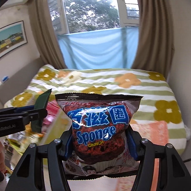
Input: From the camera's point of view, is the pale blue cloth @ 100,48 more than 310 cm away? Yes or no?
Output: No
Input: The puffed Sponge Crunch bag @ 100,125 is how far from the camera?
Output: Its depth is about 8.3 cm.
Input: Pixel 59,92 or pixel 40,47: which one is nearer the camera?
Output: That's pixel 59,92.
Input: what depth is pixel 103,111 at
Output: I'd say 9.2 cm.
Input: Along the optical axis, what's the offset from pixel 112,163 to pixel 64,55?
Output: Just about 154.0 cm.
Input: Estimate depth: pixel 65,107.
Output: 10.3 cm from the camera.
Input: I'd like the distance from the camera to pixel 45,40.
Output: It's roughly 126.8 cm from the lens.
